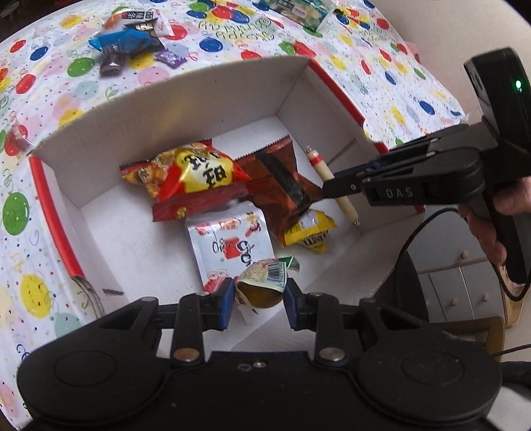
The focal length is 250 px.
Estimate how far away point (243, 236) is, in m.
0.218
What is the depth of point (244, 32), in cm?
36.1
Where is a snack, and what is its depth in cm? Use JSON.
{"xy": [196, 166], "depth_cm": 18.0}
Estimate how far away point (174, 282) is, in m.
0.220
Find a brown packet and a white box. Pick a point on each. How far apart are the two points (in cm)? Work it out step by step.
Brown packet: at (288, 195), depth: about 23.0 cm
White box: at (244, 105), depth: about 25.1 cm
Offset in the image plane: about 11.3 cm
Depth offset = 25.1 - 23.0 = 2.1 cm
Total distance = sqrt(offset in the image plane^2 + depth offset^2) = sqrt(11.3^2 + 2.1^2) = 11.5 cm
